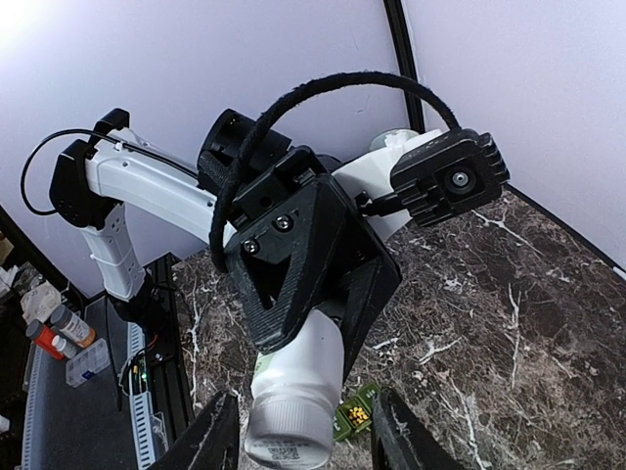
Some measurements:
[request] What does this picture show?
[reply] A black and white robot arm holds a white bottle with a ribbed cap over a dark, marble-patterned surface.
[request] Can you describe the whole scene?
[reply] A white robot arm with a black gripper reaches over a dark brown surface with pale veins, holding a white bottle with its ribbed cap toward the camera. A small green and yellow item lies on the surface behind the bottle, and the tips of another black gripper show at the bottom edge. Pale panels stand behind, and some small bottles and a clear plastic case sit off to the left.
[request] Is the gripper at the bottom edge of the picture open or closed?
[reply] It's open.
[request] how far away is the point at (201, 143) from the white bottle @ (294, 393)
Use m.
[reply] 0.670
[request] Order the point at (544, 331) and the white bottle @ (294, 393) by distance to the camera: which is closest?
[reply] white bottle @ (294, 393)
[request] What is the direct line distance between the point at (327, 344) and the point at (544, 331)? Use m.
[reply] 0.439
